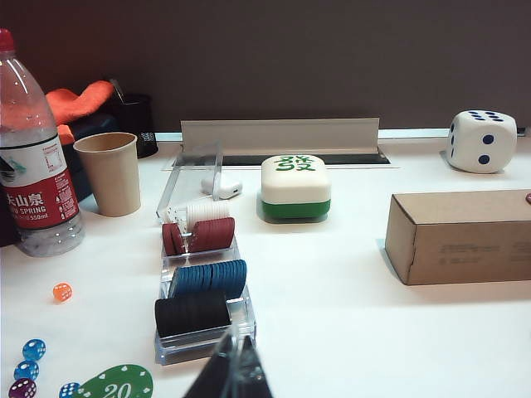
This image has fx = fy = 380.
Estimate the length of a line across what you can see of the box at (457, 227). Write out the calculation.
True size ≈ 8.9 cm
Opposite edges: (456, 192), (460, 282)
Size in pixels = √((460 - 456)² + (282 - 192)²) = 90 px
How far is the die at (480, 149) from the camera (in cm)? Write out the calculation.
True size ≈ 10.2 cm
Opposite edges: (477, 173), (486, 110)
Size in pixels = √((486 - 477)² + (173 - 110)²) = 64 px
Distance from the camera = focal length × true size / size in pixels = 380 × 10.2 / 64 = 60.6 cm
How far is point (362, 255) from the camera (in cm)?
40.5
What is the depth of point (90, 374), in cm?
28.1
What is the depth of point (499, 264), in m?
0.355
